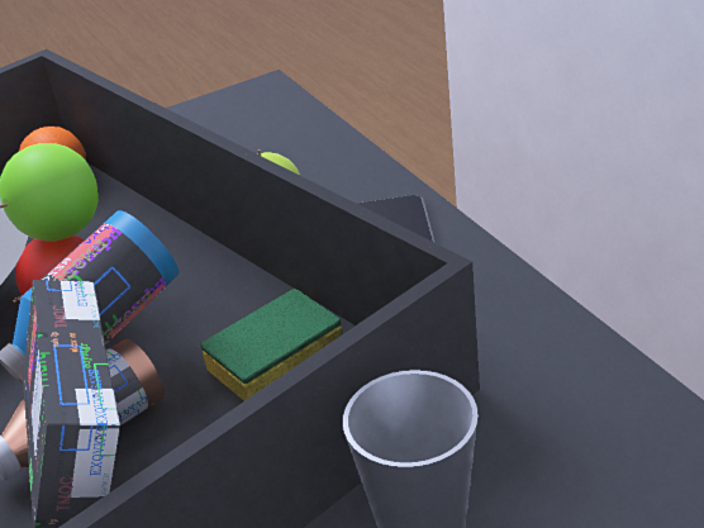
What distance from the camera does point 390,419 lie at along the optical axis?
677 millimetres

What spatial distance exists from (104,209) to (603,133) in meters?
0.545

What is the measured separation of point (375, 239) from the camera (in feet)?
2.542

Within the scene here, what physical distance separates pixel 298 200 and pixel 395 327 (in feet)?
0.615

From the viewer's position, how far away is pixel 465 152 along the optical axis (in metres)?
1.463

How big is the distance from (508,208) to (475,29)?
24.6cm

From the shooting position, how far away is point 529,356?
81.1 cm

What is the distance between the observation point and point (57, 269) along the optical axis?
0.776 m

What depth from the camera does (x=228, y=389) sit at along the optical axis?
0.816 m

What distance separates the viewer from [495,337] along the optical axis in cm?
83.4

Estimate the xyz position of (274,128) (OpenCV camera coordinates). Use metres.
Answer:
(-0.086, -0.149, 1.157)

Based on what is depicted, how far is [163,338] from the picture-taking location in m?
0.876

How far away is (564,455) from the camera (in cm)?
72.6

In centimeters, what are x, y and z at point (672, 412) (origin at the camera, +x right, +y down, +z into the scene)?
(23.0, 10.6, 74.6)

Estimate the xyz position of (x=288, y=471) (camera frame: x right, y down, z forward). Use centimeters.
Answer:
(-4.1, 13.2, 66.6)

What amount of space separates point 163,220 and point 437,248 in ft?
1.245
